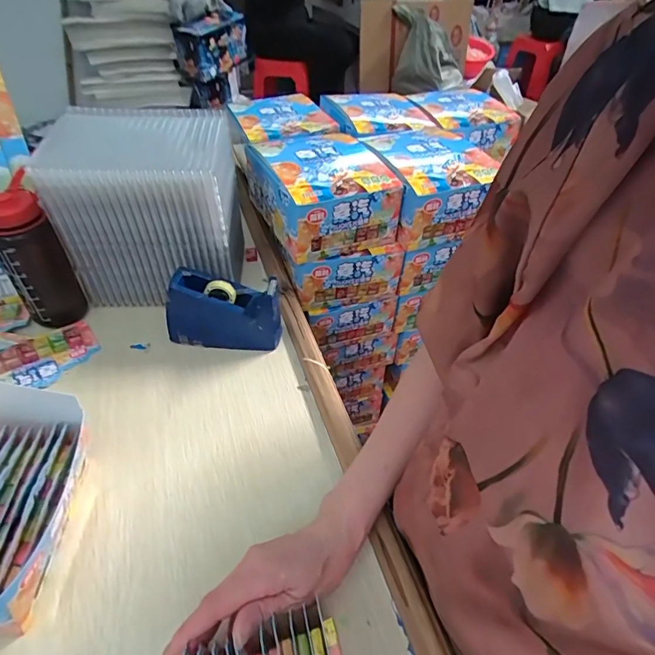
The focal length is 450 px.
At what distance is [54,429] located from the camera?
405 millimetres

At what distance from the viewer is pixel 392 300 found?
697 mm

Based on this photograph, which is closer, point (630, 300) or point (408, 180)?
point (630, 300)

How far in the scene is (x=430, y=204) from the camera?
583mm

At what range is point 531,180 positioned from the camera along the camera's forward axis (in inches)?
7.86

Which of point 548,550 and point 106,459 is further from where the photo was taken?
point 106,459

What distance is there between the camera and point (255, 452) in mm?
469

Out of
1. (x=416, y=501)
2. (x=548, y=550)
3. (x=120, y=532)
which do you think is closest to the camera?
(x=548, y=550)

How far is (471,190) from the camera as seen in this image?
59.5cm

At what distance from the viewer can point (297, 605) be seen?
0.324 meters

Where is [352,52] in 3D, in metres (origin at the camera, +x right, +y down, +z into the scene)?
(0.127, -1.371, 2.230)

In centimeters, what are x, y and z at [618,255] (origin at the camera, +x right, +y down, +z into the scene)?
(11.8, -2.9, 18.1)

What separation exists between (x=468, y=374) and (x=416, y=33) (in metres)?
2.104

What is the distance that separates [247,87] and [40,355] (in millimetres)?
2115

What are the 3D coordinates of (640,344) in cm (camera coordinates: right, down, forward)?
(11.5, 0.6, 16.4)

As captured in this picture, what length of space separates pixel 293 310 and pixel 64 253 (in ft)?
0.964

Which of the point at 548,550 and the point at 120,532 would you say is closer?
the point at 548,550

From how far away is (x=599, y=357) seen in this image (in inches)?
7.02

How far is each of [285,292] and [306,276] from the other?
4.4 cm

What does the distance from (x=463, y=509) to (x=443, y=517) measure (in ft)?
0.078

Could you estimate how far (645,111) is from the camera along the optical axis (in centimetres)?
16.1

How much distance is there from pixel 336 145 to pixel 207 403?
40.0 centimetres

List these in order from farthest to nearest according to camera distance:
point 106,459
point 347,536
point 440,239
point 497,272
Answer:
point 440,239 → point 106,459 → point 347,536 → point 497,272
